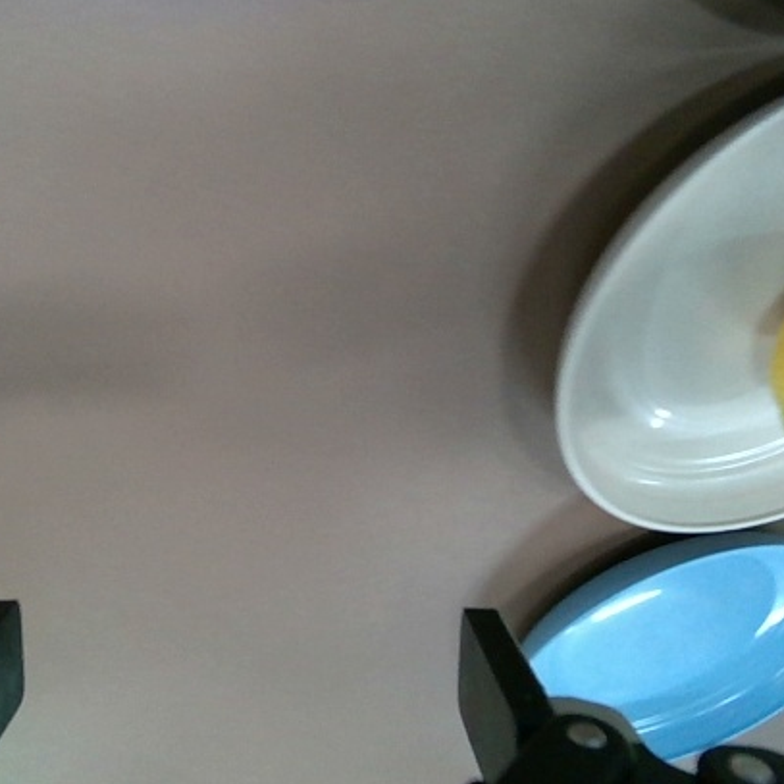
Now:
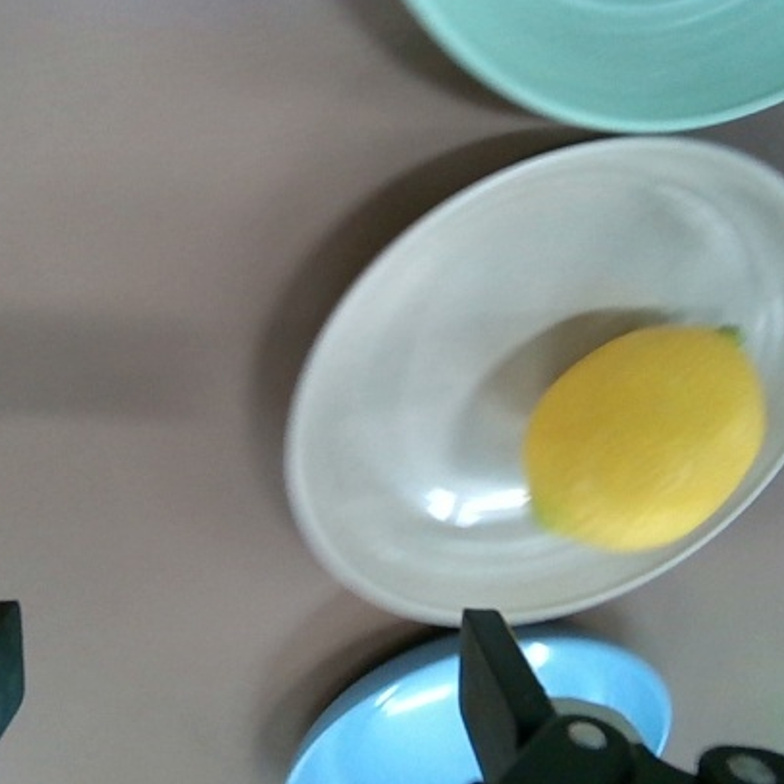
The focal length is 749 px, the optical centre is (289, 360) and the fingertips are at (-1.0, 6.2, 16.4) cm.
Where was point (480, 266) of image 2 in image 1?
[747, 190]
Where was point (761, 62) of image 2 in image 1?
out of view
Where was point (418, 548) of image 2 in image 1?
[649, 462]
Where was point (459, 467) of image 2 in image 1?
[693, 383]
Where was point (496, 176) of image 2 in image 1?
out of view
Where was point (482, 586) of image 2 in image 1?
[703, 496]
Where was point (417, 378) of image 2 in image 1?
[663, 301]
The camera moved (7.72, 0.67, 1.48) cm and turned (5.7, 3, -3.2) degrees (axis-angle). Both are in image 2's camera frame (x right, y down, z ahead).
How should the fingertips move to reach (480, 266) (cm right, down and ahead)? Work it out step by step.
Match in image 1: (747, 190)
Lens distortion: small
With the camera's turn undone = (747, 190) rotated by (-5.7, -3, 3.2) degrees = (695, 294)
Shift in x = 695 - 480 = 215 px
Pixels from centre = 695 - 289 = 406 px
Depth = (focal length * move right - pixels from centre * move ahead) / shift = (749 * 7.72 - 406 * 1.48) / 215 = (5782.28 - 600.88) / 215 = 5181.4 / 215 = 24.1 cm
Right of the camera = (x - centre x) * depth / focal length = (480 - 289) * 24.1 / 749 = 6.1 cm
Down from the camera = (y - centre y) * depth / focal length = (266 - 360) * 24.1 / 749 = -3.0 cm
From the fingertips = (right, down, depth) - fingertips = (6.1, -3.0, 24.1) - (-1.0, 6.2, 16.4) = (7.1, -9.2, 7.7) cm
Would closing now pinch that exact spot? no
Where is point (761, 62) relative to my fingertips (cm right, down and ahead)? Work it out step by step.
Match in image 1: out of view, so can't triangulate
Depth by eye ~ 21.9 cm
Right of the camera ~ 14.0 cm
Down from the camera ~ -8.8 cm
From the fingertips = (right, down, depth) - fingertips = (14.0, -8.8, 21.9) - (-1.0, 6.2, 16.4) = (15.0, -15.0, 5.5) cm
Would closing now pinch that exact spot? no
